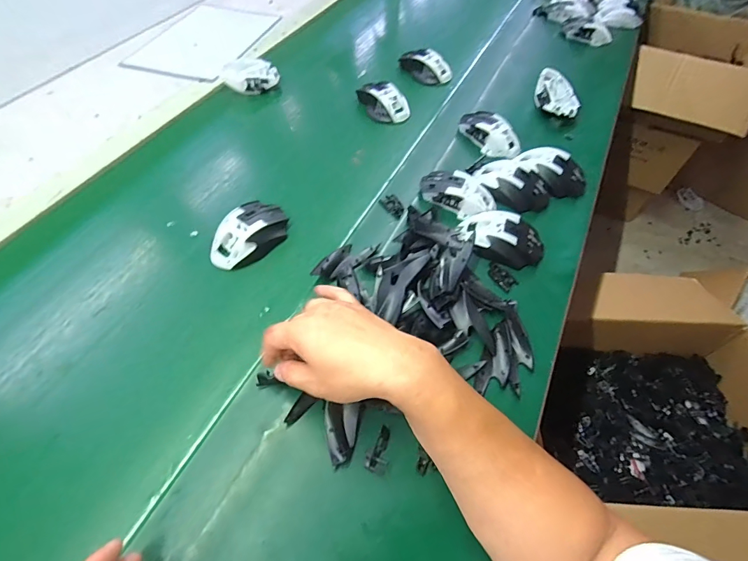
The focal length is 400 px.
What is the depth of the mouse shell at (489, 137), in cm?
68.3
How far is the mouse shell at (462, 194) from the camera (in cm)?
60.0
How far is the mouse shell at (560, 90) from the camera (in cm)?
75.0
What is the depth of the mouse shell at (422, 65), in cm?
80.0
